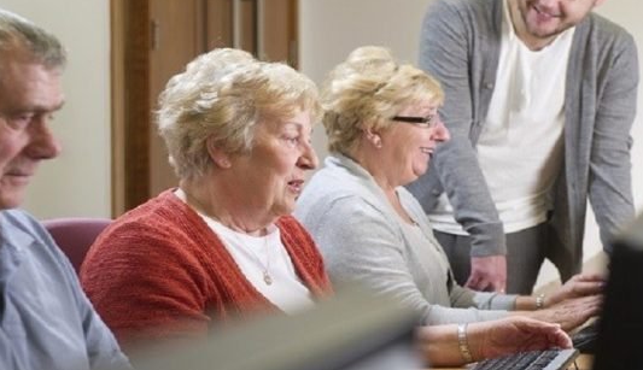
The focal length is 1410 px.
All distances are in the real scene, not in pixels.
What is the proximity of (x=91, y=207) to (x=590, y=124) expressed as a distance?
1391 mm

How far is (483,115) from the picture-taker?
12.0 ft

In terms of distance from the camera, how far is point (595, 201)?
3729mm

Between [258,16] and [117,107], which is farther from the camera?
[258,16]

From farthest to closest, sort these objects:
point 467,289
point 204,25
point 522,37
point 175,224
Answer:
point 204,25
point 522,37
point 467,289
point 175,224

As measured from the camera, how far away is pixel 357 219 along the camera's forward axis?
8.89ft

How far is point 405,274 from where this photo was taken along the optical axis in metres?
2.72

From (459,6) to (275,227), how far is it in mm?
1237

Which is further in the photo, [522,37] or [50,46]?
[522,37]

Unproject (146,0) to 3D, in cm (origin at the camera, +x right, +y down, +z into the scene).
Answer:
(-51, -54, 416)

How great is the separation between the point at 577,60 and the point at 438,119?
0.71 meters

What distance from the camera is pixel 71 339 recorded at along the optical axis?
5.86 feet

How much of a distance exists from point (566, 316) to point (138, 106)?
1.90 metres

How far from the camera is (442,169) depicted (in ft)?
11.3

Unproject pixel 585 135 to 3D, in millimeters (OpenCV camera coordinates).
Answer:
(687, -129, 3655)

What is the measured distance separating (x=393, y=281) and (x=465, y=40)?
3.38 ft

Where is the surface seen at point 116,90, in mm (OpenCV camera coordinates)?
(-587, -269, 4069)

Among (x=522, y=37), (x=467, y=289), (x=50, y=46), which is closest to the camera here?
(x=50, y=46)

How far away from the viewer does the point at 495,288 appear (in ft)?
10.8

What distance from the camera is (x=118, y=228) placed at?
212cm

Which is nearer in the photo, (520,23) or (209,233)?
(209,233)

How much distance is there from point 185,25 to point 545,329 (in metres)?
2.35

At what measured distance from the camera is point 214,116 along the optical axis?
2.31 metres
